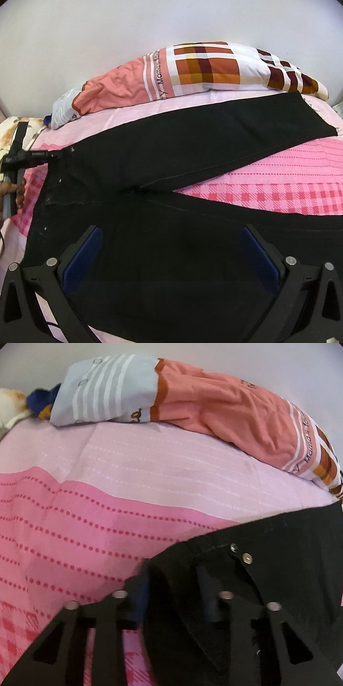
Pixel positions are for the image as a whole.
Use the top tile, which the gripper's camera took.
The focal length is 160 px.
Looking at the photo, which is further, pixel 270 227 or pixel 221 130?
pixel 221 130

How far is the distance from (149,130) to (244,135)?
191 millimetres

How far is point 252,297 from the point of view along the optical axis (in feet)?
0.369

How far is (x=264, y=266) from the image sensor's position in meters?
0.066

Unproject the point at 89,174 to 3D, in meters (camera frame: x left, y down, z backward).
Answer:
(0.150, 0.005, -0.269)

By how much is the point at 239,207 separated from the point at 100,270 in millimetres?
189

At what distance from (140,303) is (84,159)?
280 mm

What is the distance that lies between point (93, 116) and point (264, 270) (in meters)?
0.563

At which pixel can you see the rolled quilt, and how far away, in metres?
(198,71), 0.364 metres

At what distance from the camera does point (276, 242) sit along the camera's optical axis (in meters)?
0.144

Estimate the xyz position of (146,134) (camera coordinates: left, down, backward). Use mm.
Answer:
(51, -76, -324)

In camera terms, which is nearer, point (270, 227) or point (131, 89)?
point (270, 227)

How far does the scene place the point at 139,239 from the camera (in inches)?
7.03

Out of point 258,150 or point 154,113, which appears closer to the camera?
point 258,150

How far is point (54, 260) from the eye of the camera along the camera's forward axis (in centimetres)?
6.0

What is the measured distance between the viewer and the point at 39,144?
451 millimetres

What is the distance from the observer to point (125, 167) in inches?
10.45

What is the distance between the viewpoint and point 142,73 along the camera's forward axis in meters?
0.400
